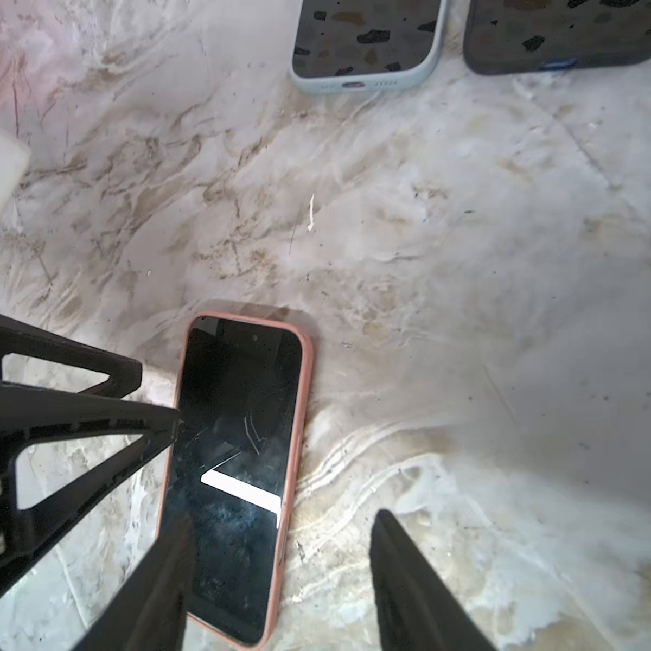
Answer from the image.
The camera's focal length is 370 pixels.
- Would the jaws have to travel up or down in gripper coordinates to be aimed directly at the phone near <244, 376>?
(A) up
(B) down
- B
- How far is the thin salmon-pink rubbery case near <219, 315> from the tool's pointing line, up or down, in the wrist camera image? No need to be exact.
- 2 mm up
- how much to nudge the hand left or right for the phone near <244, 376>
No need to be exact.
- 18 mm left
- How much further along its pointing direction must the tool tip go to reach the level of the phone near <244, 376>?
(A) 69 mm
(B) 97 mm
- B
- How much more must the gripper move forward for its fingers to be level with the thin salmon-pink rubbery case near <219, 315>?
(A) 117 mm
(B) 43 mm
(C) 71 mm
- A
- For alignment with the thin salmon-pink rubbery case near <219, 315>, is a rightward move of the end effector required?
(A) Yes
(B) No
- B
